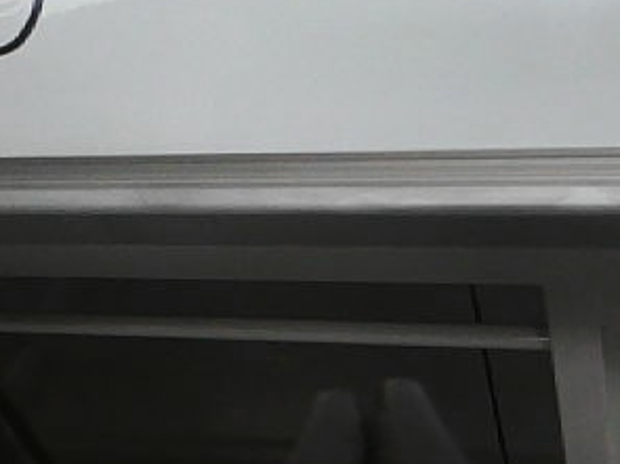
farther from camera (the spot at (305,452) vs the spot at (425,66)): the spot at (425,66)
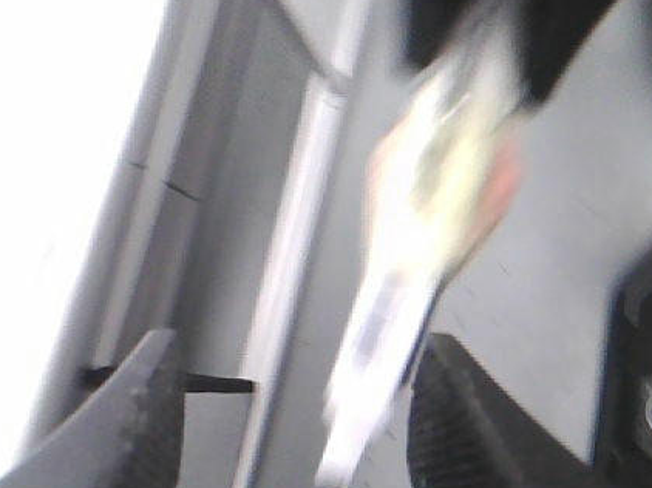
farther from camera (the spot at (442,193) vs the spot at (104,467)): the spot at (442,193)
